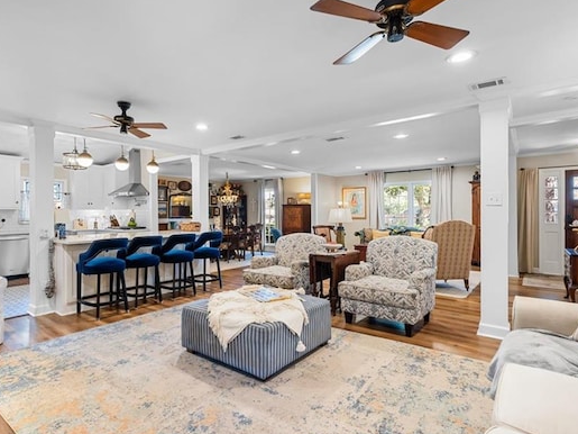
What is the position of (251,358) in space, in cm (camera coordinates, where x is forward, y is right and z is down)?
(252, -28, 105)

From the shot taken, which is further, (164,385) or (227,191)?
(227,191)

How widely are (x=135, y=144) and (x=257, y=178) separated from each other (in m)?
6.39

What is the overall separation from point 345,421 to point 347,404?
0.19 m

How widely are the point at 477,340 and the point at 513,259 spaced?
4.00m

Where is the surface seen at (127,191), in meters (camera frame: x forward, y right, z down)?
(6.62, -3.25, -0.51)

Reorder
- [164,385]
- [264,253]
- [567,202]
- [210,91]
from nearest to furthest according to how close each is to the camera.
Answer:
[164,385] → [210,91] → [567,202] → [264,253]

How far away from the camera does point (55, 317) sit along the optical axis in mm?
4019

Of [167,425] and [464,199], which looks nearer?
[167,425]

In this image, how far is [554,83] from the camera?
335cm

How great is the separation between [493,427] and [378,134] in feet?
15.3

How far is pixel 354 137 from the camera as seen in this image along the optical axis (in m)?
5.62

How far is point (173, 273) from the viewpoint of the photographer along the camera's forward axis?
5.17 meters

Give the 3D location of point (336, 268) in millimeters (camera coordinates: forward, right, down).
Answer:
(4282, 581, 639)

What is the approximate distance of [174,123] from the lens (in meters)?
4.51

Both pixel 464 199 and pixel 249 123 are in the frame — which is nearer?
pixel 249 123

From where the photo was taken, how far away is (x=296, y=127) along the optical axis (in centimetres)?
493

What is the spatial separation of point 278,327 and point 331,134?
316cm

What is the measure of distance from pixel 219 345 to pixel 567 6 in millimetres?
3264

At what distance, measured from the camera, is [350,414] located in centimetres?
214

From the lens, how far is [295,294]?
3327 mm

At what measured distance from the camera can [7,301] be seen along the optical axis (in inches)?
184

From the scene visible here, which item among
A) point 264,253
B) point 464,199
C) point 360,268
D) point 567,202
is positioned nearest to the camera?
point 360,268
